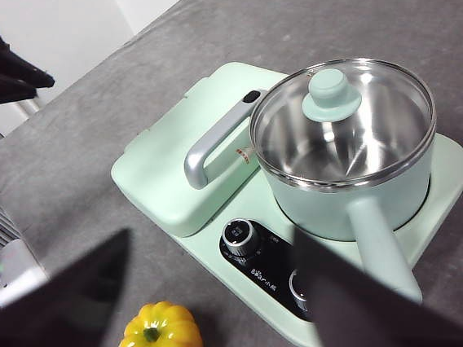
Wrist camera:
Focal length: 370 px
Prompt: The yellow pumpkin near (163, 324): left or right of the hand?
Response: left

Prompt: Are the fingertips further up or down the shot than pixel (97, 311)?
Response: up

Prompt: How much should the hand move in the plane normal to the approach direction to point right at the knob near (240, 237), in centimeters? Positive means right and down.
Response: 3.1, 14.1

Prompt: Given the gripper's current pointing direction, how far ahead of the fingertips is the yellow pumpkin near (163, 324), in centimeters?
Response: 16.7

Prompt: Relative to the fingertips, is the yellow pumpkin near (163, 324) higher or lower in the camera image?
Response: lower

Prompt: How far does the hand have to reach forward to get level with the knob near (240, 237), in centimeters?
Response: 20.5

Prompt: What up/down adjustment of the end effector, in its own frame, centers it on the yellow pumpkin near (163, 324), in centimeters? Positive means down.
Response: 21.3

